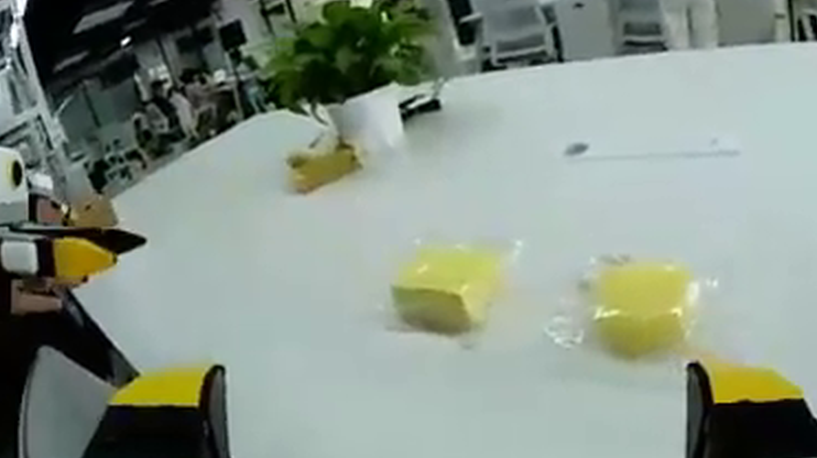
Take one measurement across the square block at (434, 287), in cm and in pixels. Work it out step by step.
Physical size ≈ 9.8 cm
Edge pixels: (392, 285), (496, 292)
Size in pixels = √((496 - 392)² + (292 - 285)²) = 104 px
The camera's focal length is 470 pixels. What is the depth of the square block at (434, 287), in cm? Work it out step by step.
Distance from the camera = focal length · physical size / size in pixels = 470 · 9.8 / 104 = 44.3 cm
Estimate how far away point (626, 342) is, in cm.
31.9
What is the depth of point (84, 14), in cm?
426.0
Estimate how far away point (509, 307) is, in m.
0.419
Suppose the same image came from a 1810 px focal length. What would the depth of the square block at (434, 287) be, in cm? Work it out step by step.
Distance from the camera = focal length · physical size / size in pixels = 1810 · 9.8 / 104 = 170.6 cm
